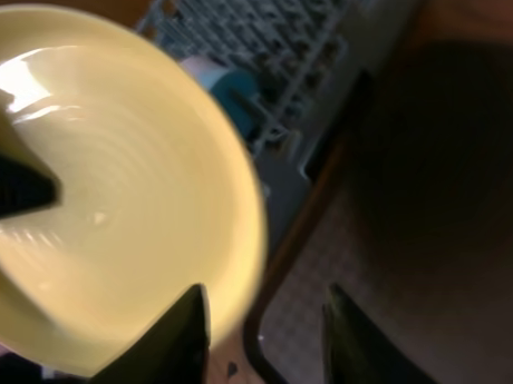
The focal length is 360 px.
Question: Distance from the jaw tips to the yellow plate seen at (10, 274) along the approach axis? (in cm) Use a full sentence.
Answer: The yellow plate seen at (10, 274) lies ahead of the gripper tips, along the gripper axis, by 9.2cm.

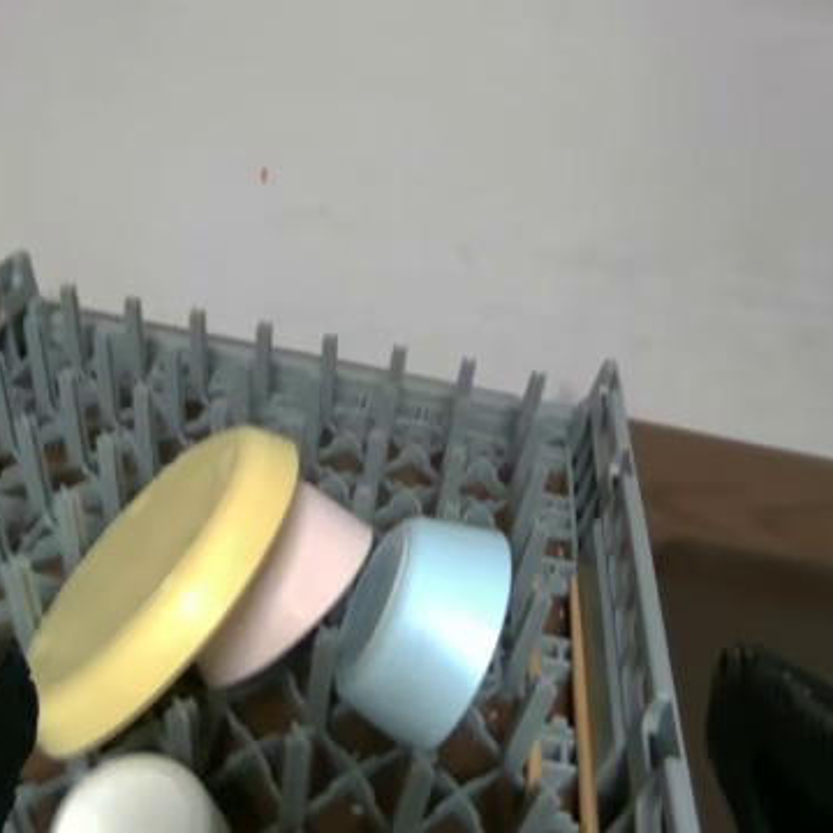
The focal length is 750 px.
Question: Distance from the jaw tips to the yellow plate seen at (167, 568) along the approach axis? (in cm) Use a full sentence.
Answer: The yellow plate seen at (167, 568) lies ahead of the gripper tips, along the gripper axis, by 18.9cm.

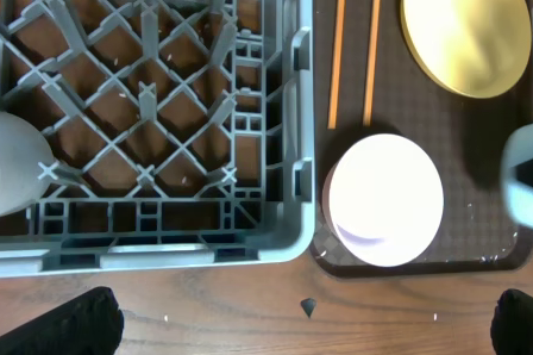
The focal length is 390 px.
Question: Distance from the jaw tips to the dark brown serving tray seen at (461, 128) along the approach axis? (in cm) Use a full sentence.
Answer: The dark brown serving tray seen at (461, 128) lies ahead of the gripper tips, along the gripper axis, by 35.2cm.

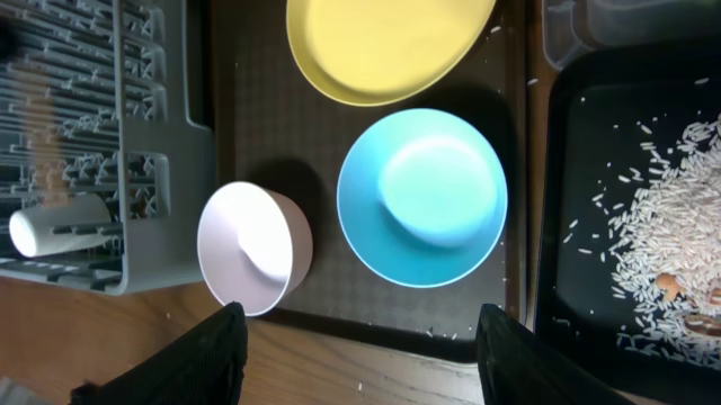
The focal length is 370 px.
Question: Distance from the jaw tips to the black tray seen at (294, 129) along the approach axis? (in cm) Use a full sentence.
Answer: The black tray seen at (294, 129) lies ahead of the gripper tips, along the gripper axis, by 27.5cm.

